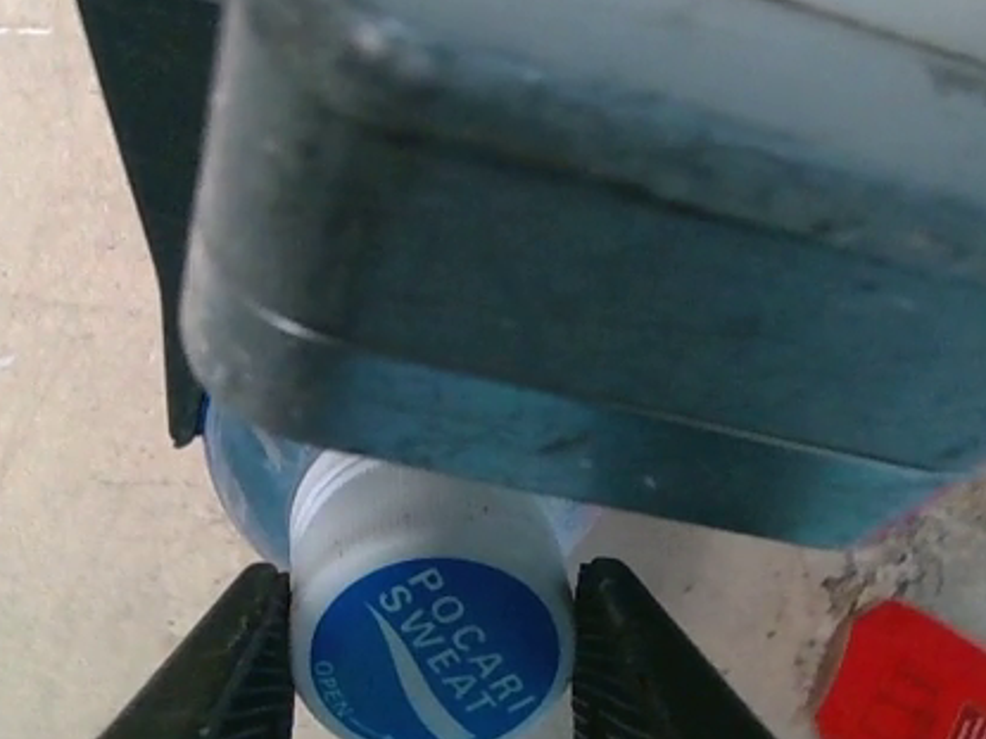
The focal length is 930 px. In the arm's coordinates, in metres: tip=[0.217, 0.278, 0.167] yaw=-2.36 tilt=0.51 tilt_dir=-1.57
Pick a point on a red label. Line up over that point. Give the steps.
Red label: at (980, 735)
Where the gripper would land: (435, 608)
Error right in the picture ≈ 0.212 m
Error up in the picture ≈ -0.124 m
Picture right, in the arm's axes = (cos(yaw), sin(yaw)) = (cos(-2.36), sin(-2.36)) = (-0.710, -0.704)
Picture up, in the arm's axes = (-sin(yaw), cos(yaw)) = (0.704, -0.710)
Move = error right × picture right + error up × picture up = 0.212 × (-0.710, -0.704) + (-0.124) × (0.704, -0.710) = (-0.238, -0.061) m
Goal = tip + move = (0.217, 0.278) + (-0.238, -0.061) = (-0.021, 0.217) m
Length of the move = √((-0.238)² + (-0.061)²) = 0.246 m
Lined up before the move (within 0.02 m)? 0.246 ≥ 0.02, so no
